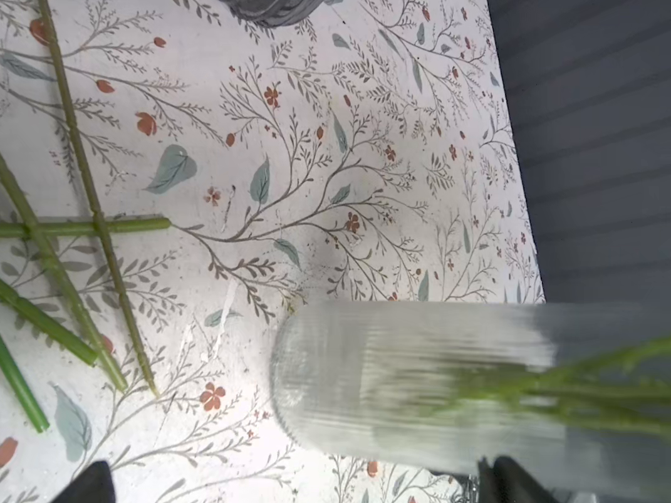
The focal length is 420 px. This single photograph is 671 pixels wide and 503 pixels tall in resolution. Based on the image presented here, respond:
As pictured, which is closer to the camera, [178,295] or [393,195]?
[178,295]

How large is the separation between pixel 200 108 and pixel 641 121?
61.0cm

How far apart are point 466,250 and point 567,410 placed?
0.985 feet

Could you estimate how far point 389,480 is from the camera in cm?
31.6

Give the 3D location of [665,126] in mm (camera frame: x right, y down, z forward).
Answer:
(424, -153, 582)

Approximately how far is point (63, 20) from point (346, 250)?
213 mm

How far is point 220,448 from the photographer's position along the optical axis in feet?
0.71

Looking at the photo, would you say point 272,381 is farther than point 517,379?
Yes

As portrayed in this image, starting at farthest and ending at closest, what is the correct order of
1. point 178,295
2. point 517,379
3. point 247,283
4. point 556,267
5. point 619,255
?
1. point 556,267
2. point 619,255
3. point 247,283
4. point 178,295
5. point 517,379

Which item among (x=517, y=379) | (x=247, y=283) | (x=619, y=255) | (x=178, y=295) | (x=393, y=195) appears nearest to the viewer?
(x=517, y=379)

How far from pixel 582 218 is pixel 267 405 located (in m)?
0.58

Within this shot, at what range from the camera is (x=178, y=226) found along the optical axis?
0.707 ft

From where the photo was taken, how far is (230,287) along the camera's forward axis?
0.23 metres

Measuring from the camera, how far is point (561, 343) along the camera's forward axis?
0.18m

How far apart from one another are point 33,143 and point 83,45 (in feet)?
0.18

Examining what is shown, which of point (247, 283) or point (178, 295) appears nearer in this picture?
point (178, 295)

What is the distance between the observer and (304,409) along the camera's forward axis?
23.8cm

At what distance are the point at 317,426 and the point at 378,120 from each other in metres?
0.25

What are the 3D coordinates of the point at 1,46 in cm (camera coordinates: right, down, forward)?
(-14.2, -8.1, 16.5)

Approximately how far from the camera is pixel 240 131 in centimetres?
25.6

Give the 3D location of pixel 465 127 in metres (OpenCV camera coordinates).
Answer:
(0.152, -0.139, 0.515)

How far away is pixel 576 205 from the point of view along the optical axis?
0.65m

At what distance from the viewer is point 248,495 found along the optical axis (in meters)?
0.23
